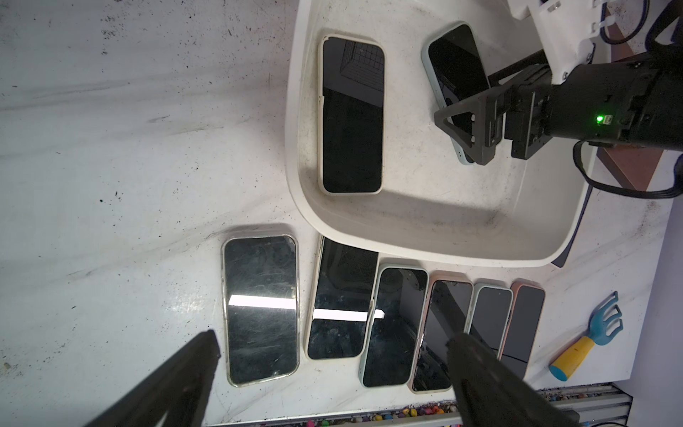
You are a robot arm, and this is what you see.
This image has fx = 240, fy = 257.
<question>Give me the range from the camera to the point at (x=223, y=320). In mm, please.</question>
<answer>250</answer>
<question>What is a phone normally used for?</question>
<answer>Making calls and sending messages</answer>
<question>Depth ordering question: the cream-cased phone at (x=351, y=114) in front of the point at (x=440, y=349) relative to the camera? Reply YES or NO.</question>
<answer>YES</answer>
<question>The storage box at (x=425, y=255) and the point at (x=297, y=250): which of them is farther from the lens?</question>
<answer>point at (x=297, y=250)</answer>
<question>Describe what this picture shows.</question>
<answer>A robot gripper reaches for a phone in a white bin, while a row of other phones and a small blue and yellow tool lie on a white, marble-patterned table.</answer>
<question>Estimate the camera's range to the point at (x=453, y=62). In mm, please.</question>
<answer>289</answer>
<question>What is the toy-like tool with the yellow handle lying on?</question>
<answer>The white tabletop</answer>
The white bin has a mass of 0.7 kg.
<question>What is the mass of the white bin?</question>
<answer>0.7 kg</answer>
